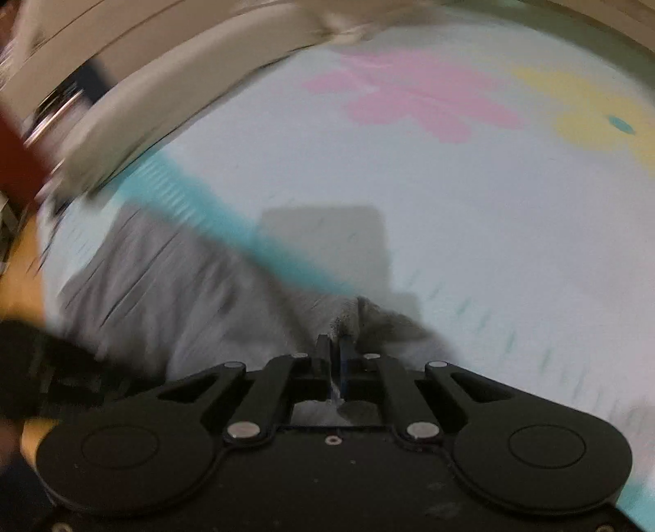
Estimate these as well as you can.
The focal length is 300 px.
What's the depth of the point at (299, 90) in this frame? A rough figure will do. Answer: Close to 13 inches.
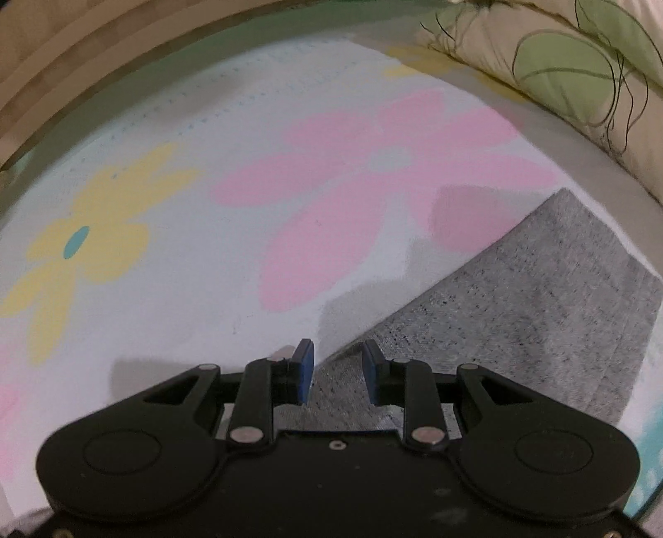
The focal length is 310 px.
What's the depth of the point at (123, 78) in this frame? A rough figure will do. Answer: Close to 19 inches.
